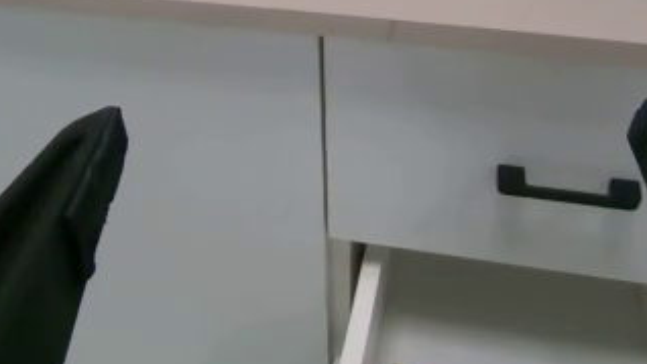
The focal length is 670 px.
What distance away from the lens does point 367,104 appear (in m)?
0.487

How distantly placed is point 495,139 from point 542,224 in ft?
0.314

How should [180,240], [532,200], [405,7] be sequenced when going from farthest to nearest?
1. [180,240]
2. [532,200]
3. [405,7]

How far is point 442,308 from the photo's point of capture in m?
0.747

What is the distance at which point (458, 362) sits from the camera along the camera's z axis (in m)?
0.703

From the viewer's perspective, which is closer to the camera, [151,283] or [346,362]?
[346,362]

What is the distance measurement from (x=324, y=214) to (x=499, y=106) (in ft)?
0.605

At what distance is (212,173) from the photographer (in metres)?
0.571

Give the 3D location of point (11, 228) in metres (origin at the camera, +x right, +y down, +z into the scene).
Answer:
(-0.045, 0.007, 0.097)

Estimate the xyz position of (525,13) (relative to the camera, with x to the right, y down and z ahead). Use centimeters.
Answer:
(13.0, -10.9, 42.3)

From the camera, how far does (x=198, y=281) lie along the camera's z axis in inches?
26.76

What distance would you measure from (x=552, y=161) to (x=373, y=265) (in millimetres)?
203

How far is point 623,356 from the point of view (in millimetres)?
703

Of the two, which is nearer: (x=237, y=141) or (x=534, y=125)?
(x=534, y=125)

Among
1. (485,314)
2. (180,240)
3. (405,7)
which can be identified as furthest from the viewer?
(485,314)

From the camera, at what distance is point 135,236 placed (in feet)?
2.142

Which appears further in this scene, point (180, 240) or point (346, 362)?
point (180, 240)

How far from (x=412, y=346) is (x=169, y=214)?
11.62 inches

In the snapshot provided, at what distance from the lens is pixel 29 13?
496mm

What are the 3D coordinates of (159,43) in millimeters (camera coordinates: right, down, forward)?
(-120, -102, 488)

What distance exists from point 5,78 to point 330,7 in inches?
11.54

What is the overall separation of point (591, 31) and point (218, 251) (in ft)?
1.274

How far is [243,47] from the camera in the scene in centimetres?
47.4
